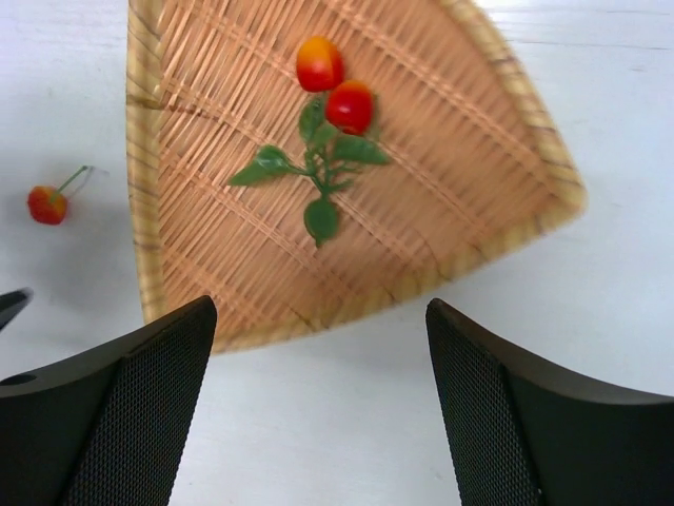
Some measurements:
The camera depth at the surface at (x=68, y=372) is 8.0 centimeters.
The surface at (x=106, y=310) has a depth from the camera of 30.3 centimeters.
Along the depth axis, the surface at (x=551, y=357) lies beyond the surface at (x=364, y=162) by 3.4 centimeters.
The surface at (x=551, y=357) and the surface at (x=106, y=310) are 30.7 centimeters apart.
